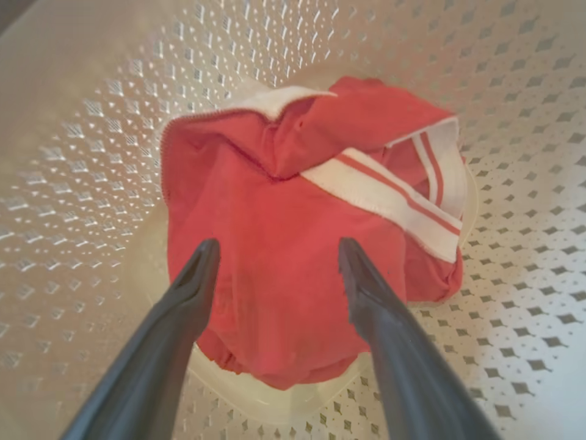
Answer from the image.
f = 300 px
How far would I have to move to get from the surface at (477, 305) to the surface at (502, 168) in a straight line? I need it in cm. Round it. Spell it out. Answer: nine centimetres
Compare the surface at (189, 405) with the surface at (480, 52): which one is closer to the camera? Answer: the surface at (480, 52)
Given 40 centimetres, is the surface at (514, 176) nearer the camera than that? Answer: yes
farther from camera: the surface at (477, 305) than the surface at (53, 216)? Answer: yes
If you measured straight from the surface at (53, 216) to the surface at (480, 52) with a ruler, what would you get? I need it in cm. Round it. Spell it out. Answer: twenty-three centimetres
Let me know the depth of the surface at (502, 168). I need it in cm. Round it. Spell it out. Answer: nineteen centimetres
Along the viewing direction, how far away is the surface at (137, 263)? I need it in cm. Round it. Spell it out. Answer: twenty centimetres
